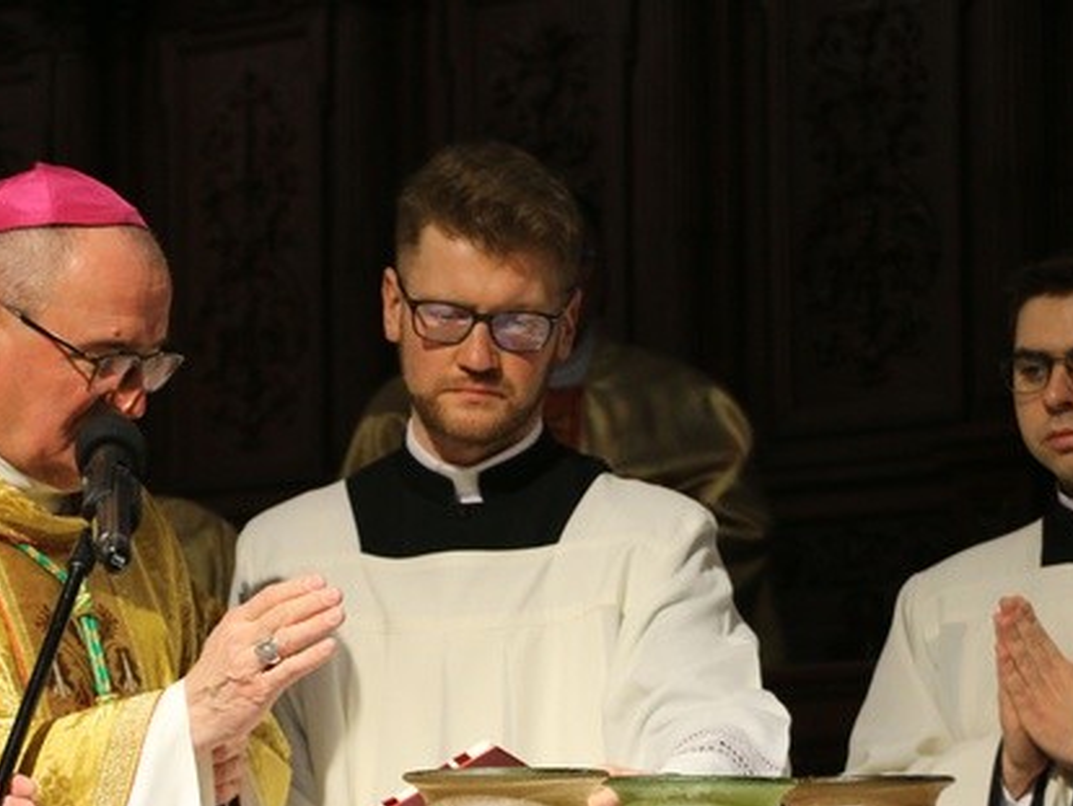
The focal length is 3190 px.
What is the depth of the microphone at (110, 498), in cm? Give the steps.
Edge pixels: (109, 406), (109, 571)
Physical span across the view: about 20.0 cm
Span in the image = 571 - 406 = 165 px
Depth = focal length * physical span / span in the image = 3190 * 20.0 / 165 = 386.7 cm
